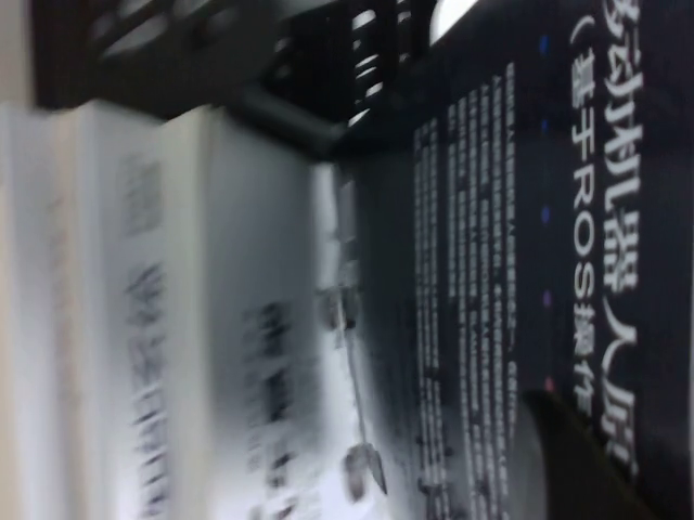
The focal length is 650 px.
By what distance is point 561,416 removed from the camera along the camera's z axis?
9.7cm

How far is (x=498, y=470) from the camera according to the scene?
13.8cm

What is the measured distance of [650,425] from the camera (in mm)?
88

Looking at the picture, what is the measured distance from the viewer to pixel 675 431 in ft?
0.274

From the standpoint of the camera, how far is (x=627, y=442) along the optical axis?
9.2 cm

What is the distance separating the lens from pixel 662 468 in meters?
0.086

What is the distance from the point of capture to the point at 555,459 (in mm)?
85

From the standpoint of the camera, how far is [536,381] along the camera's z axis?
12.2cm

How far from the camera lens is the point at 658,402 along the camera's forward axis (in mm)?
87
